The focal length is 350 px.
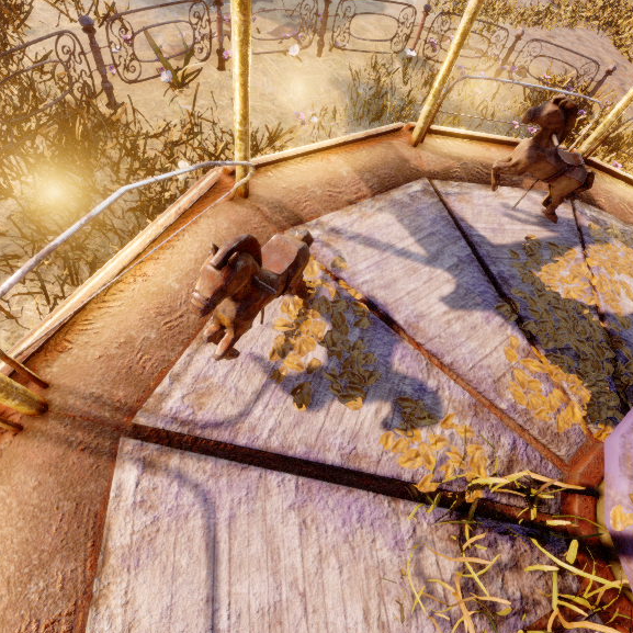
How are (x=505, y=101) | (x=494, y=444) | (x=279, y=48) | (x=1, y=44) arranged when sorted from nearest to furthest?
(x=494, y=444)
(x=1, y=44)
(x=279, y=48)
(x=505, y=101)

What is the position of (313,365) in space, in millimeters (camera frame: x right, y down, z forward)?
(-19, 322, 2278)

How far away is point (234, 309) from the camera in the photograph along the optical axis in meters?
1.63

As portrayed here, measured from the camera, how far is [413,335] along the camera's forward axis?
100 inches

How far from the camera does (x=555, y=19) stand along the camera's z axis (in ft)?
34.5

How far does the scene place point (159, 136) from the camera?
495cm

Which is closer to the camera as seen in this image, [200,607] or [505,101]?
[200,607]

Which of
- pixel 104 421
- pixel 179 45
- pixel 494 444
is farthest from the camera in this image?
pixel 179 45

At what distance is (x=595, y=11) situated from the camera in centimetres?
1133

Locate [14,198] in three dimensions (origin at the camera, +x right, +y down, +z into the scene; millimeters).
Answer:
(-3353, -1316, 4053)

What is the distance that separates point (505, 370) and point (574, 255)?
163cm

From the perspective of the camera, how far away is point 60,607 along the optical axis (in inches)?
60.0

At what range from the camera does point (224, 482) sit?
72.8 inches

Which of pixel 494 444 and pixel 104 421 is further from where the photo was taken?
pixel 494 444

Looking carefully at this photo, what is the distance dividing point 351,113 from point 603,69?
8233 mm

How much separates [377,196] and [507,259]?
4.27 ft

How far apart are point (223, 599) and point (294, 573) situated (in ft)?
1.12

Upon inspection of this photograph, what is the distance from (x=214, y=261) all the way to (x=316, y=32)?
323 inches

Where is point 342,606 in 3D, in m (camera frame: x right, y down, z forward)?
(0.13, 1.42, 1.70)

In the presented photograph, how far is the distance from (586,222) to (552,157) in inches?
47.4

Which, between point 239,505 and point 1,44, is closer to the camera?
point 239,505

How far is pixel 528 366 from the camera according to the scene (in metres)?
2.56

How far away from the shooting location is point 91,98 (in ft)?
15.8
